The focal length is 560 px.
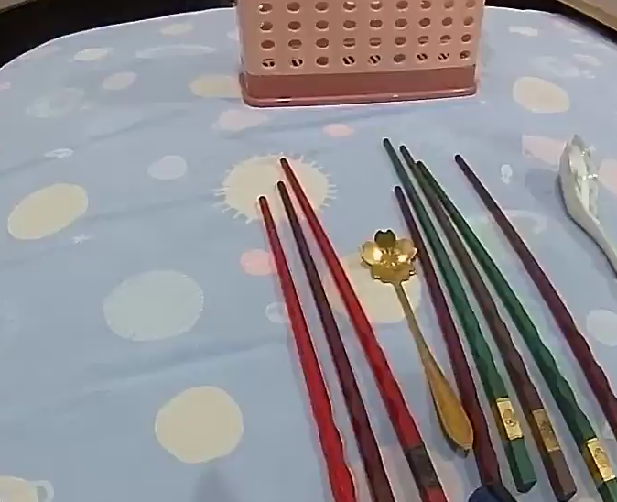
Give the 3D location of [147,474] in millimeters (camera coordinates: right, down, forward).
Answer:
(-60, 85, 197)

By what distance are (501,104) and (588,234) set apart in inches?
6.01

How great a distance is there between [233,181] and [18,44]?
0.500 metres

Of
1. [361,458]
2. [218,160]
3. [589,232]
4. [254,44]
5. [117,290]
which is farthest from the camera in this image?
[254,44]

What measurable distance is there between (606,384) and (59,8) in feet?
2.311

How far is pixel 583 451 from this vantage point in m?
0.203

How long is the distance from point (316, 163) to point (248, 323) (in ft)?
0.438

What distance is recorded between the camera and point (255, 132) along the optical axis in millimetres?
376

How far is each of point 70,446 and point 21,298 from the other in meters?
0.097

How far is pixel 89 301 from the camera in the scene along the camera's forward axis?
0.263 meters

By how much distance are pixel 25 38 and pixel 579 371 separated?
710 millimetres

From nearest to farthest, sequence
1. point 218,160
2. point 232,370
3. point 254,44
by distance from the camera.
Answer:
point 232,370 < point 218,160 < point 254,44

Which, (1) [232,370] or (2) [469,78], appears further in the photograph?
(2) [469,78]

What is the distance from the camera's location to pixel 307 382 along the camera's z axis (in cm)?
22.9

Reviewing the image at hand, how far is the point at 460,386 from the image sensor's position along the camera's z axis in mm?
229

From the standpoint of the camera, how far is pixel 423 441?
0.209m

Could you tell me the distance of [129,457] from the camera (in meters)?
0.202

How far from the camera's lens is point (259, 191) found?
32.7 cm

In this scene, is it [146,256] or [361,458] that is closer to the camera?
[361,458]

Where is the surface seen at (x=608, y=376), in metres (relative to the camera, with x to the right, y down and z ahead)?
(0.142, 0.053, 0.232)

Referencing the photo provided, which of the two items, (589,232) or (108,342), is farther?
(589,232)

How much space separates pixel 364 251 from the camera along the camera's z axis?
28.3 centimetres

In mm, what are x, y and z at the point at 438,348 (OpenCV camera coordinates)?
(59, 42, 245)
